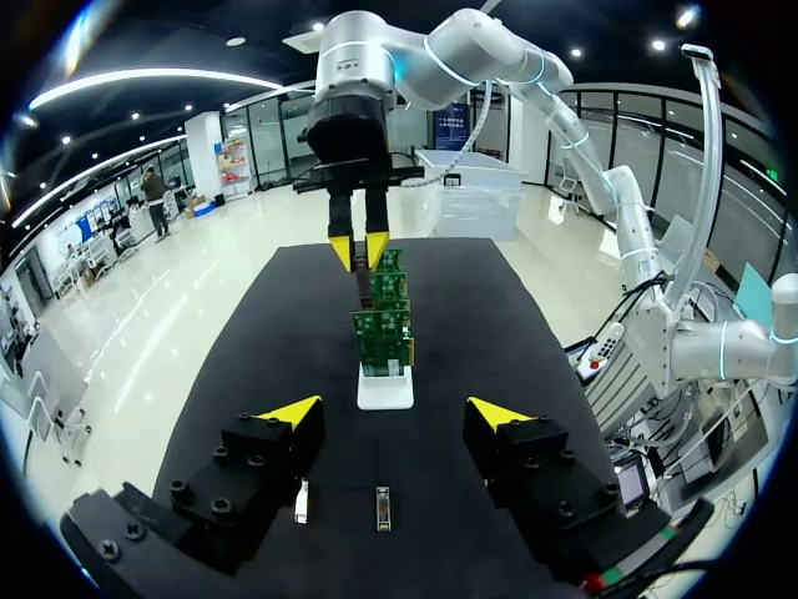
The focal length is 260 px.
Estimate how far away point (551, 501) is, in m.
0.043
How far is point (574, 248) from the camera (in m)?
2.526
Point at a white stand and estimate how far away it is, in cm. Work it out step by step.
Location: (378, 392)
Edge pixels: (358, 388), (412, 388)
Span in pixels = 412 - 358 = 54 px
Real span ≈ 7.9 cm
Depth = focal length · real span / span in pixels = 260 · 7.9 / 54 = 38.0 cm
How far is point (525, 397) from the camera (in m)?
0.352
